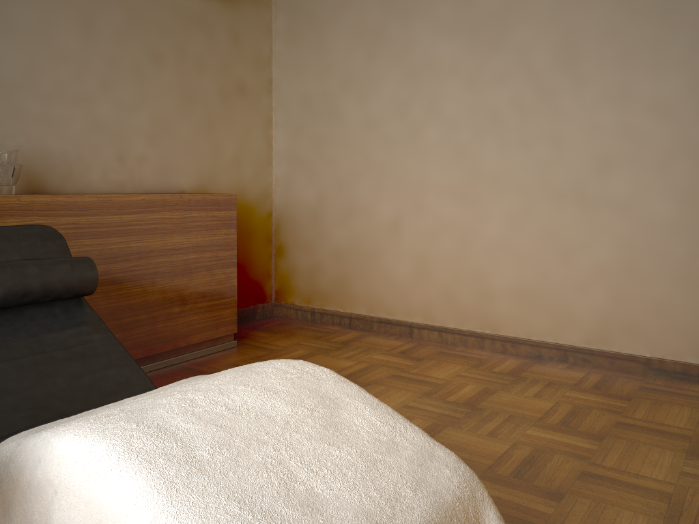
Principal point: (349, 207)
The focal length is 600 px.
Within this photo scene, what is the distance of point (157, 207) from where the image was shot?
305cm

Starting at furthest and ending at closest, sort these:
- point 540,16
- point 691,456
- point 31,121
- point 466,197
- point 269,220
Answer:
1. point 269,220
2. point 466,197
3. point 540,16
4. point 31,121
5. point 691,456

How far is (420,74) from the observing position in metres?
3.67

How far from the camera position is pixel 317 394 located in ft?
4.20

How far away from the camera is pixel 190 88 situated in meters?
3.76

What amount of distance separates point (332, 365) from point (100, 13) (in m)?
2.26

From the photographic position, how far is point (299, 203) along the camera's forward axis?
4.25m

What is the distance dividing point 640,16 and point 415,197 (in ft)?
5.06

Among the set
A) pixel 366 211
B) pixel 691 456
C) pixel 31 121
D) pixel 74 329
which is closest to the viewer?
pixel 74 329

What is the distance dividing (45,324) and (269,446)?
1.08 m

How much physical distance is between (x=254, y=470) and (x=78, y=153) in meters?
2.61

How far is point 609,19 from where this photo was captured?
120 inches

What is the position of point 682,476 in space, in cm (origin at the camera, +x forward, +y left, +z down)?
(194, -107, 87)

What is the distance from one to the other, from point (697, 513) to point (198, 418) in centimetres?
149

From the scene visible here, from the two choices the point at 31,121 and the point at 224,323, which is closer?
the point at 31,121

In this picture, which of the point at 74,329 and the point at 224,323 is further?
the point at 224,323

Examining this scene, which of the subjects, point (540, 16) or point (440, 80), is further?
point (440, 80)

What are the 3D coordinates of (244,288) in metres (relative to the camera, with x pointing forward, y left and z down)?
(4.17, 0.73, 0.56)

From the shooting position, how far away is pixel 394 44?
12.4ft

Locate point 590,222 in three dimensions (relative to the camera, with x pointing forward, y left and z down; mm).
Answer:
(3121, -1249, 74)

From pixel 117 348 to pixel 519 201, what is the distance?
227 cm

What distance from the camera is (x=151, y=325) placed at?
3036mm

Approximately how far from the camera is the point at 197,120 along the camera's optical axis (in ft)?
12.5
